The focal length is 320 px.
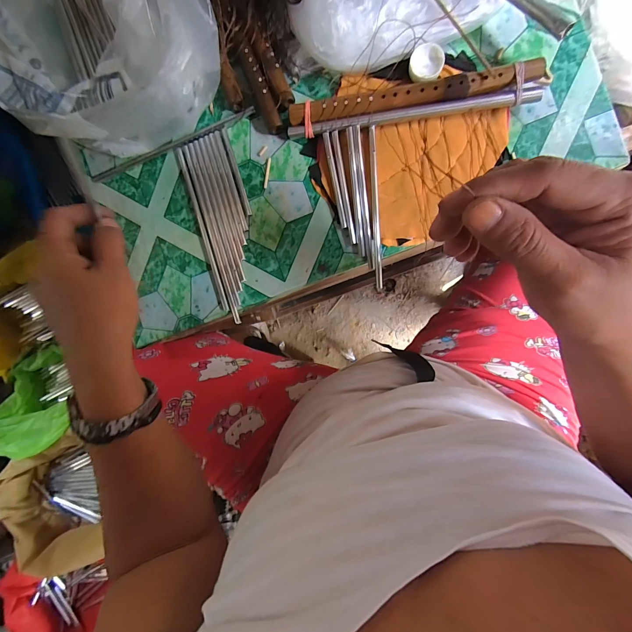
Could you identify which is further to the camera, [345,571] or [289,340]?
[289,340]

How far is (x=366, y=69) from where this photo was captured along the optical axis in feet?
0.996

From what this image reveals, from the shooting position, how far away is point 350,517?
0.191 metres

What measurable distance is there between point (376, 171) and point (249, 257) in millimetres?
159

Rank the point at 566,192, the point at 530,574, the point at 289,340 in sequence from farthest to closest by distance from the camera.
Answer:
the point at 289,340 → the point at 530,574 → the point at 566,192

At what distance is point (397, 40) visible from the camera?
0.290m

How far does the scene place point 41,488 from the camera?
0.535 metres

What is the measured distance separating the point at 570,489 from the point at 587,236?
0.475 ft

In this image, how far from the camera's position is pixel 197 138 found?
350 mm

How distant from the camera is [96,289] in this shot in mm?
221

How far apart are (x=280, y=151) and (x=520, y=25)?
0.843ft

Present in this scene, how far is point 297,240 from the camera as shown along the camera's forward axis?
1.117ft

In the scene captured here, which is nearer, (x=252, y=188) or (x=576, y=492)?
(x=576, y=492)

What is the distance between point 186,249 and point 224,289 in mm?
66

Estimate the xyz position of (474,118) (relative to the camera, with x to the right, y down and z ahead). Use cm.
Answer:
(15.2, -19.0, 30.4)

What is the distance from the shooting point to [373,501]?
196 millimetres

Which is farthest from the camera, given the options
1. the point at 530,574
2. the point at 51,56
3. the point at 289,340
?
the point at 289,340

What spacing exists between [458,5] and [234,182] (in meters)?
0.263

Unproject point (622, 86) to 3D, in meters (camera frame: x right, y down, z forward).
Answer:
(0.319, -0.239, 0.329)

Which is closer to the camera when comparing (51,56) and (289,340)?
(51,56)

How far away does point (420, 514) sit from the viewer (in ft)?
0.599

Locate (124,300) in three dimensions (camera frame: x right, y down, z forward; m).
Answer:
(-0.142, -0.012, 0.234)

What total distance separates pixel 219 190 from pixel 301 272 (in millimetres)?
129
